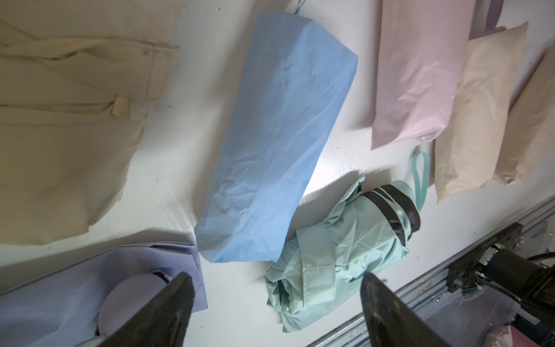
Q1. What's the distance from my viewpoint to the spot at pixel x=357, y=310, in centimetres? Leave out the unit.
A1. 30.5

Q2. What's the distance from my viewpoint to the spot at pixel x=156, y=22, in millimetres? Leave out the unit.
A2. 92

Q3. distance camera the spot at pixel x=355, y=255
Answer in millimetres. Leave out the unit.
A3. 170

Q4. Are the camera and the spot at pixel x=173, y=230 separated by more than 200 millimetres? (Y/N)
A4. N

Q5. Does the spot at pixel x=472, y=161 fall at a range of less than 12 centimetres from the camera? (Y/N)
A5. N

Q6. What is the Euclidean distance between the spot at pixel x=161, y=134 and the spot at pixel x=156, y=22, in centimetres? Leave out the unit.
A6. 6.7

